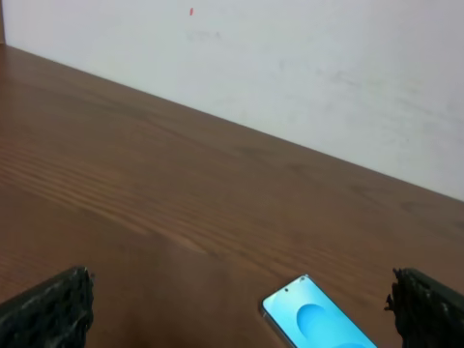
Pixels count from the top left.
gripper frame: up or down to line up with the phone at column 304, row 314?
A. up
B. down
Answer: B
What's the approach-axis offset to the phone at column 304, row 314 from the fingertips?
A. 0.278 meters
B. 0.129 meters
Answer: B
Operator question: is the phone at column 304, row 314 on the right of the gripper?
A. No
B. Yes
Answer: B
